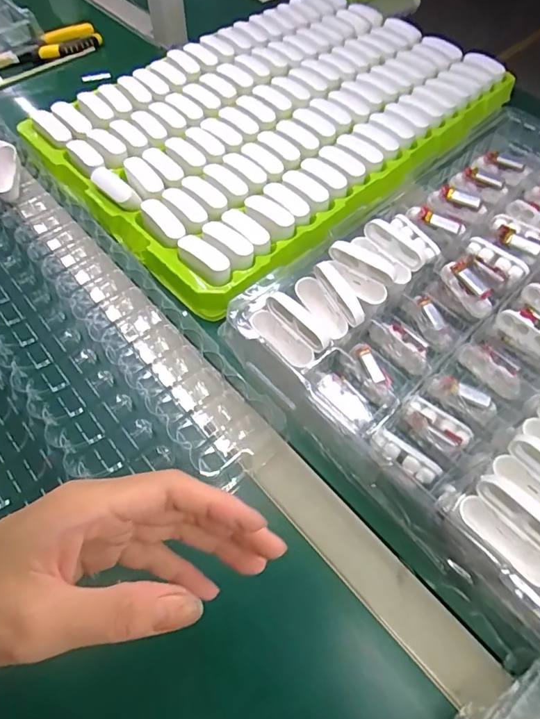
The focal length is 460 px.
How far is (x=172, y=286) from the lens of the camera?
18.82 inches

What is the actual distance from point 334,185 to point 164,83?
0.288 meters

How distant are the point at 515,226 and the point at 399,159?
16.4 cm

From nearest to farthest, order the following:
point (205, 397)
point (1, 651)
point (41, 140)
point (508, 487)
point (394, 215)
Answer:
point (1, 651) → point (508, 487) → point (205, 397) → point (394, 215) → point (41, 140)

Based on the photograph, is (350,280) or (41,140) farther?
(41,140)

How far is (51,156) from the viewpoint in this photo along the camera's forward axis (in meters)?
0.553

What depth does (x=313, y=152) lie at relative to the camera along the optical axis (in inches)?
21.35

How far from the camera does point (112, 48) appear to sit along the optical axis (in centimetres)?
71.4

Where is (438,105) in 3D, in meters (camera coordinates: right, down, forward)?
(0.221, -0.333, 0.589)

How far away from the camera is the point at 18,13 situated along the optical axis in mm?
678

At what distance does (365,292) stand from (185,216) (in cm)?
20.9

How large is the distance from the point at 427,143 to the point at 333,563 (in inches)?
19.45

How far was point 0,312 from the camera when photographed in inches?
17.86

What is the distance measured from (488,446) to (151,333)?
0.311 meters

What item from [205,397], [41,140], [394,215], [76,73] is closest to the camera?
[205,397]

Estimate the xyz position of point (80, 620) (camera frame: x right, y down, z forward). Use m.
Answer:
(-0.073, 0.100, 0.184)

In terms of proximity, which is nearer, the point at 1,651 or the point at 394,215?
the point at 1,651

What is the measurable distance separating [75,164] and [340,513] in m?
0.485

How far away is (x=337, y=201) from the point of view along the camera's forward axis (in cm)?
51.2

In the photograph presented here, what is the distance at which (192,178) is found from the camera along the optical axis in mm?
521

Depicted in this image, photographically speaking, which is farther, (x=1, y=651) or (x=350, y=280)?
(x=350, y=280)

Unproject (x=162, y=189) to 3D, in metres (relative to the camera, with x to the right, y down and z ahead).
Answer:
(-0.121, -0.191, 0.508)

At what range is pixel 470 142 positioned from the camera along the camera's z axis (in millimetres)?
515
